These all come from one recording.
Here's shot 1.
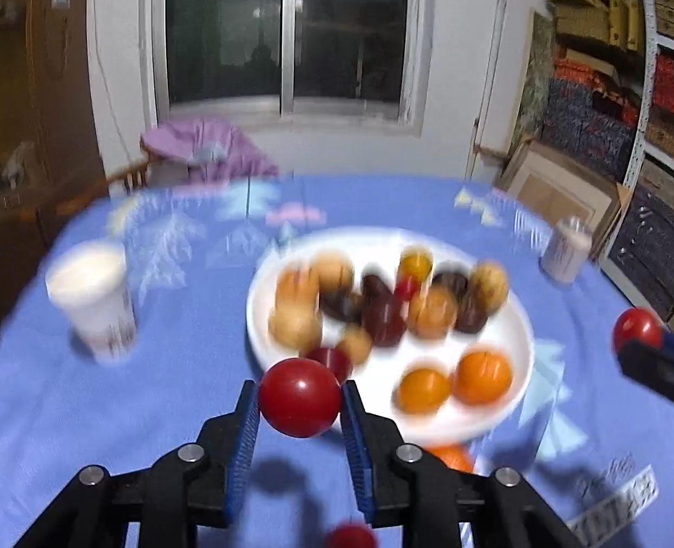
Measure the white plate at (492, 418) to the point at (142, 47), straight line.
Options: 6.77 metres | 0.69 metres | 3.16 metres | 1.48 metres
1.48 metres

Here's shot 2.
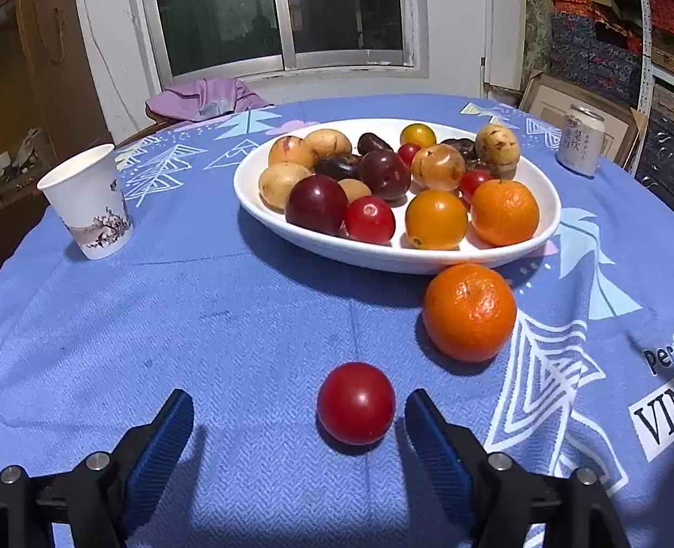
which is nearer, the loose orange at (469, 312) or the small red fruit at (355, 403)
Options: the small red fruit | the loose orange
the small red fruit

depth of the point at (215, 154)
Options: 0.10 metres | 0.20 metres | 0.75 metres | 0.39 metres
0.39 metres

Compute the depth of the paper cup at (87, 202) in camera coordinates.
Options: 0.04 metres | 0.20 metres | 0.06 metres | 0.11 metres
0.20 metres

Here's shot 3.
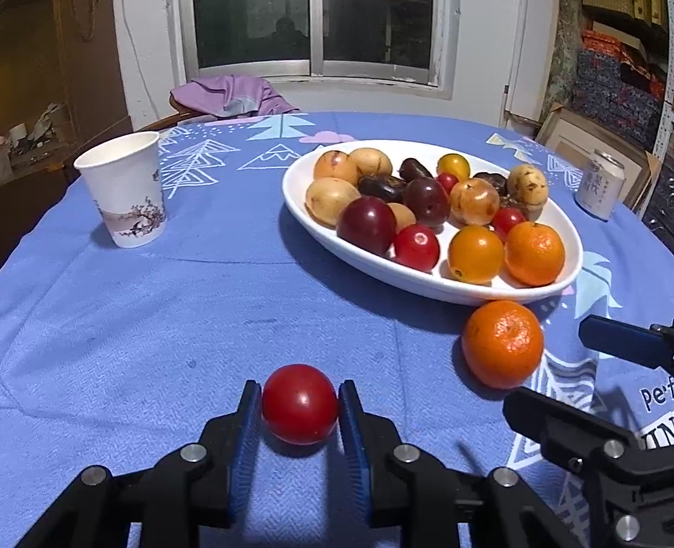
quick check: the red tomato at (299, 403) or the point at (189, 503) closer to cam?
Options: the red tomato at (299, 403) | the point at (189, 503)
the point at (189, 503)

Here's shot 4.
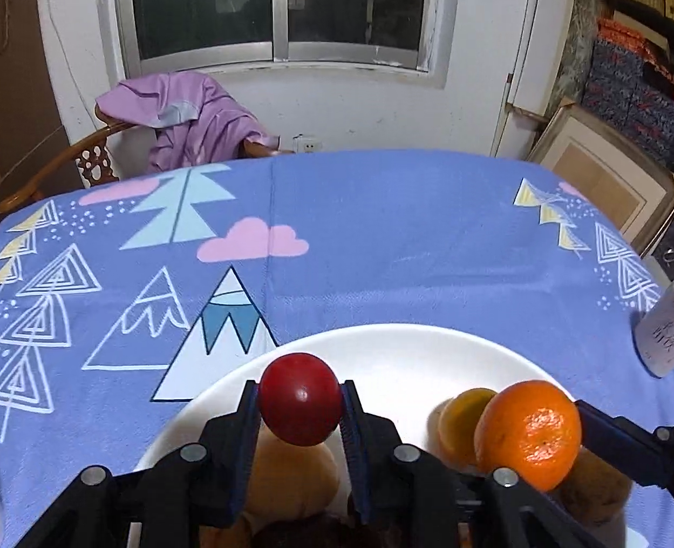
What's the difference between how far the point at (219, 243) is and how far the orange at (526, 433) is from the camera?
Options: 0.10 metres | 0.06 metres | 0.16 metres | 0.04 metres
0.16 metres

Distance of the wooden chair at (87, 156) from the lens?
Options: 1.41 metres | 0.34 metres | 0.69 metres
0.69 metres

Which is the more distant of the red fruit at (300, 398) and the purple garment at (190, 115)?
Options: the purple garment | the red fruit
the purple garment

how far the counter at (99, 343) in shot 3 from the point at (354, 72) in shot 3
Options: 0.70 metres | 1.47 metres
1.47 metres

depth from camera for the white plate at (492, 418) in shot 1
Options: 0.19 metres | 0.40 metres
0.19 metres

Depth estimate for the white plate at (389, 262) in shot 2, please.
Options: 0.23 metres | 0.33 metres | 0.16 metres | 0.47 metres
0.16 metres

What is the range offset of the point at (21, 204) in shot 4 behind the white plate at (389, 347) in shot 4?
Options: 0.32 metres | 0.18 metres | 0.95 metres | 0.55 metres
0.32 metres

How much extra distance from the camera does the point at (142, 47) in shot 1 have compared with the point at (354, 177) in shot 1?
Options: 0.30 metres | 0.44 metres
0.30 metres

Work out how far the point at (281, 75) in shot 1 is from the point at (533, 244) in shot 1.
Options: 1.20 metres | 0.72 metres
1.20 metres

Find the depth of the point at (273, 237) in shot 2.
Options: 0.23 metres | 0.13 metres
0.23 metres

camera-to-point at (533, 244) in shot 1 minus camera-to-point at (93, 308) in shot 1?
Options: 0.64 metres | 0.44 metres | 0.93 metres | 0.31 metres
0.31 metres

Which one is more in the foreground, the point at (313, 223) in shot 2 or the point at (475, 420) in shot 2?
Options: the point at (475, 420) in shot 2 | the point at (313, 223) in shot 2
the point at (475, 420) in shot 2

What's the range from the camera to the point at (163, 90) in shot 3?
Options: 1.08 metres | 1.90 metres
1.08 metres

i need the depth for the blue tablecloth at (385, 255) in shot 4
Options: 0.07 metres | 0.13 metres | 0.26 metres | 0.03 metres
0.26 metres

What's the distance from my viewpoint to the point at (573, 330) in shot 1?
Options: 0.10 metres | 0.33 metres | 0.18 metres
0.33 metres

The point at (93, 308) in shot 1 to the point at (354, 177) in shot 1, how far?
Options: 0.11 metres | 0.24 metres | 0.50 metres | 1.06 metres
0.50 metres

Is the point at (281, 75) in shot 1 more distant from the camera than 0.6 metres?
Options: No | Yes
Yes

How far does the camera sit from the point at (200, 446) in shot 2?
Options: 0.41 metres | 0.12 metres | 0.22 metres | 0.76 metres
0.12 metres

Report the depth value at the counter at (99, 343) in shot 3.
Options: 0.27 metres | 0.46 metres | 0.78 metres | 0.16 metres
0.16 metres

